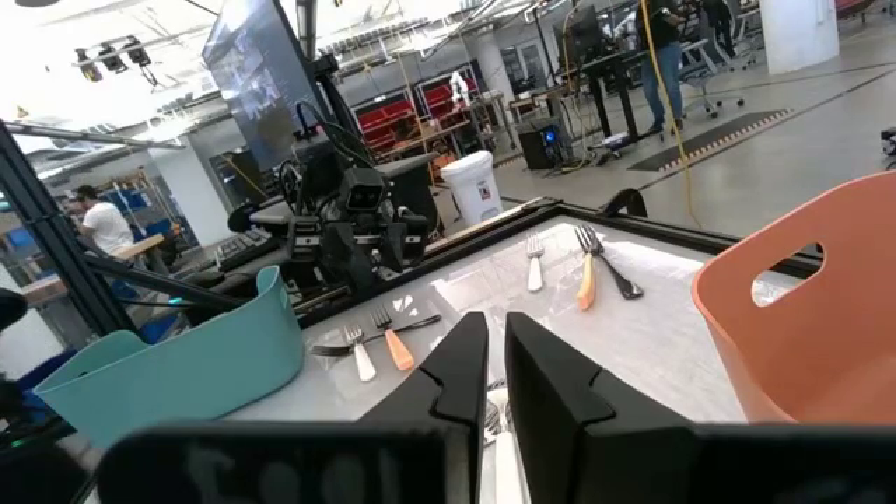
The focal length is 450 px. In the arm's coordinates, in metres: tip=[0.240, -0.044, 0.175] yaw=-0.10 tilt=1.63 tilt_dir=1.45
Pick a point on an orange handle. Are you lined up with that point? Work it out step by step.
Orange handle: at (402, 357)
Going straight down, the gripper lands: below the picture
Offset right in the picture ≈ -0.130 m
Offset up in the picture ≈ 0.331 m
Picture right, in the arm's axes = (cos(yaw), sin(yaw)) = (cos(-0.10), sin(-0.10)) = (0.995, -0.100)
Picture up, in the arm's axes = (-sin(yaw), cos(yaw)) = (0.100, 0.995)
Move = offset right * picture right + offset up * picture up = -0.130 * (0.995, -0.100) + 0.331 * (0.100, 0.995) = (-0.096, 0.342) m
New position = tip + move = (0.240, -0.044) + (-0.096, 0.342) = (0.144, 0.298) m
Distance to move = sqrt((-0.096)^2 + 0.342^2) = 0.355 m
Lined up (within 0.02 m)? 0.355 >= 0.02, so no
